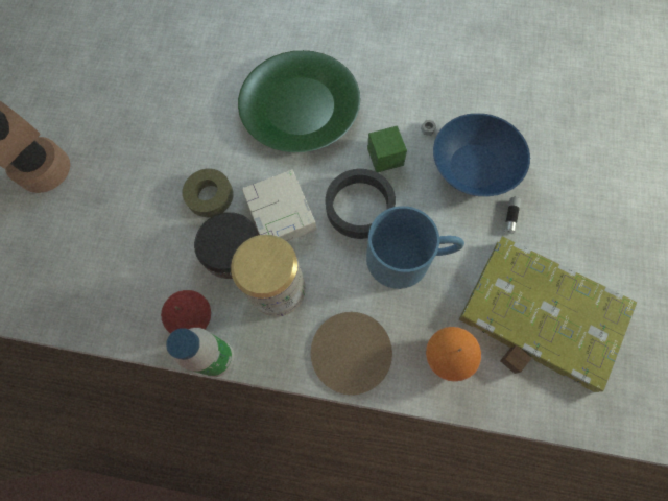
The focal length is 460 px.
Give me the direct distance from the cube at [516, 359] to the can at [222, 241].
About 15.4 inches
Distance of pixel [596, 450] relative to pixel [461, 343]?
About 8.0 inches
Farther one, pixel [596, 450] or pixel [412, 425]?
Pixel [412, 425]
At what distance from the camera does the can at [222, 241] appear?
About 23.5 inches
